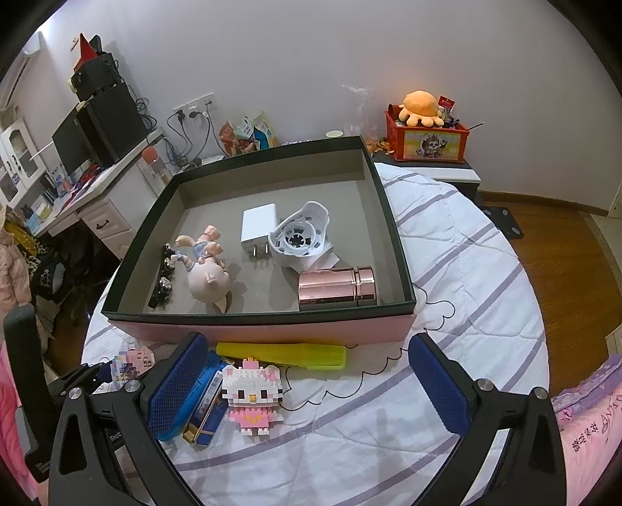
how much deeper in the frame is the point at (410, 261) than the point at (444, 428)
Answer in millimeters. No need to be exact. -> Depth difference is 91 millimetres.
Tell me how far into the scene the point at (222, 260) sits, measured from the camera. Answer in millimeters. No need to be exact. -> That's 254 millimetres.
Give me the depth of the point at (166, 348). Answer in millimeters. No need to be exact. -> About 201 millimetres.
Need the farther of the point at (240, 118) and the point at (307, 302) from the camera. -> The point at (240, 118) is farther.
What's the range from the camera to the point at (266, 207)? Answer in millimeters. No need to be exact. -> Estimated at 256 millimetres.
